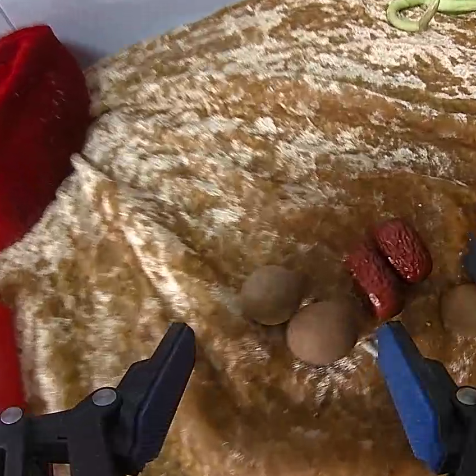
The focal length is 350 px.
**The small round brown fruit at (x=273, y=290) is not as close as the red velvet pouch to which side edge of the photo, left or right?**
left

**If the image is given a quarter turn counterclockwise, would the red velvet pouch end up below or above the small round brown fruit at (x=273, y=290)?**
below

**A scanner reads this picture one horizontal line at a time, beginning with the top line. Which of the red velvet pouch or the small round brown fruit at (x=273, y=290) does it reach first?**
the red velvet pouch

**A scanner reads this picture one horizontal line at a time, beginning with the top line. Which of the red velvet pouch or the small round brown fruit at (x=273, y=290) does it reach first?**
the red velvet pouch

